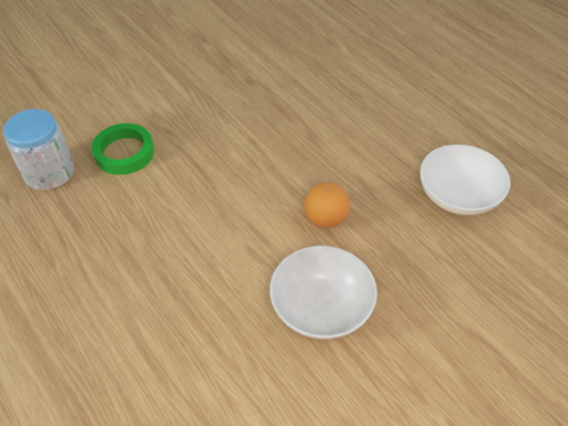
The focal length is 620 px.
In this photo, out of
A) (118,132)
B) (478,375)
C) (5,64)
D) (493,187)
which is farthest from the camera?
(5,64)

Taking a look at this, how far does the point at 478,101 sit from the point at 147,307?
0.726 metres

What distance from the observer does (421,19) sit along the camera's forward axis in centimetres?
136.0

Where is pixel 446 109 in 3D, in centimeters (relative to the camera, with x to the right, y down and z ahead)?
(30.6, -19.5, 117.8)

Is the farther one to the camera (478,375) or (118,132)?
(118,132)

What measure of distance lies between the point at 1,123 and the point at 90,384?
574mm

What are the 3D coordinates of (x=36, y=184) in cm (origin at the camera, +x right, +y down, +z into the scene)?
(-41.2, -4.7, 104.1)

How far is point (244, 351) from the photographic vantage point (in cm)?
86.8

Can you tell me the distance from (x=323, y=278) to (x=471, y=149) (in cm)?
35.1

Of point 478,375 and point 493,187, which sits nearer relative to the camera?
point 478,375

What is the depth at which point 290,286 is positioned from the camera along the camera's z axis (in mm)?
917

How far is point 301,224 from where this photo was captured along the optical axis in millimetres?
1007

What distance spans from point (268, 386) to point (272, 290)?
129 mm

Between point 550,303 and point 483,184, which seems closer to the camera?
point 550,303

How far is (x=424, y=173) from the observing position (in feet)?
3.413

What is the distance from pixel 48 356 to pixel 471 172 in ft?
2.385

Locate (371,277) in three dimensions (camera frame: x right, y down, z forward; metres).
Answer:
(0.125, 0.091, 0.887)

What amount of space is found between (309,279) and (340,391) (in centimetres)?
17.5

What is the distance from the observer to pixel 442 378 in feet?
2.761

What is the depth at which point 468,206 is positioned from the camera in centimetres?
102.4

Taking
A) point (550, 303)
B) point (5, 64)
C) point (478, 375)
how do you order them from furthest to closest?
1. point (5, 64)
2. point (550, 303)
3. point (478, 375)

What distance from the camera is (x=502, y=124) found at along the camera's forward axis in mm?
1151

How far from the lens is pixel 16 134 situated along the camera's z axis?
0.979 m
